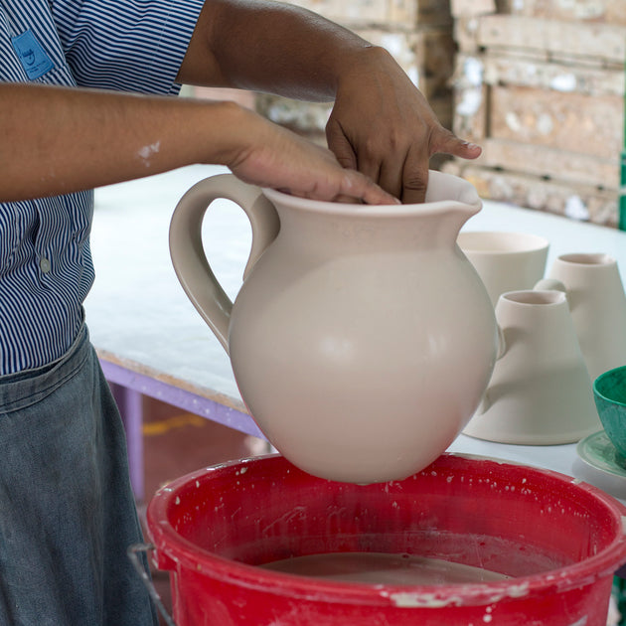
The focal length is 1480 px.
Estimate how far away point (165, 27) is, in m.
1.43
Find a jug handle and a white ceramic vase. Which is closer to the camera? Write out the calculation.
Jug handle: pixel (196, 253), depth ≈ 121.9 cm
White ceramic vase: pixel (537, 376), depth ≈ 145.6 cm
Compare the depths: 121.9 < 145.6
Answer: jug handle
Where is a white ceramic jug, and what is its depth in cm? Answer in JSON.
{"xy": [349, 324], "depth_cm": 107.1}
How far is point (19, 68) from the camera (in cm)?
128.9
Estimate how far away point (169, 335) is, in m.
1.97
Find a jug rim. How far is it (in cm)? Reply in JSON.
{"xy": [390, 211], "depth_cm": 106.1}
